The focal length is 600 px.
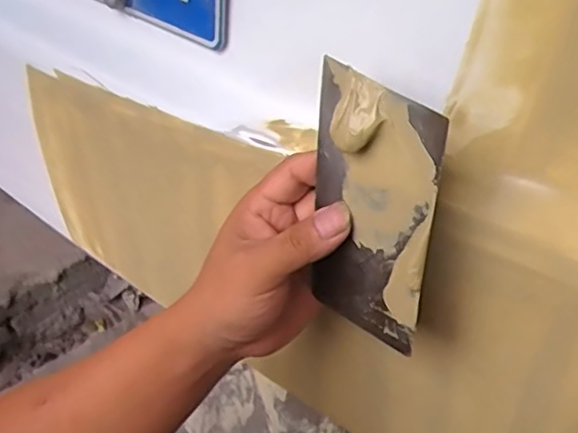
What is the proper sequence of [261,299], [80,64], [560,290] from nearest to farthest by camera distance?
[560,290], [261,299], [80,64]

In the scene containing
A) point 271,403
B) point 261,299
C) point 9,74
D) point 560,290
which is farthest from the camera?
point 271,403

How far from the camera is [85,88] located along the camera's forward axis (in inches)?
16.92

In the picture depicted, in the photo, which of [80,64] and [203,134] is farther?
[80,64]

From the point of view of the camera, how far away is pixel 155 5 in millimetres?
406

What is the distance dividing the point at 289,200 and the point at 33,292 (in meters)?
1.127

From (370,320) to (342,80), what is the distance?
0.127 metres

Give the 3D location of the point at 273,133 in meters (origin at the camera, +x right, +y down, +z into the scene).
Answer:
(-0.010, -0.050, 0.364)

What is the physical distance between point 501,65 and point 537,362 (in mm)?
153

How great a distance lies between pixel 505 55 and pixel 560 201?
72 millimetres

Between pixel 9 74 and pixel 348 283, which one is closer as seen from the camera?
pixel 348 283

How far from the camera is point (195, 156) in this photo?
398 mm

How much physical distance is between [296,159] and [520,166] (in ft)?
0.373

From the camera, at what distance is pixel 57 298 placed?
134.2 cm

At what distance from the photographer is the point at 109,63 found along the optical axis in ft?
1.400

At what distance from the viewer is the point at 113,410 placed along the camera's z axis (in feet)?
1.160

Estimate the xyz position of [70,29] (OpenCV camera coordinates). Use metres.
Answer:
(-0.161, -0.138, 0.450)

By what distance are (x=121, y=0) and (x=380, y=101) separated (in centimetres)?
24.7

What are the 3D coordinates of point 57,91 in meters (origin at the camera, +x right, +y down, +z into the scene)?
(-0.174, -0.094, 0.459)

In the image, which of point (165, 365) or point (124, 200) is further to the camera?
point (124, 200)

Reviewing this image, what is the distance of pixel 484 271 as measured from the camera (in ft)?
0.977

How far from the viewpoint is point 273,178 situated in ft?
1.061

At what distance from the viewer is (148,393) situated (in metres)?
0.351
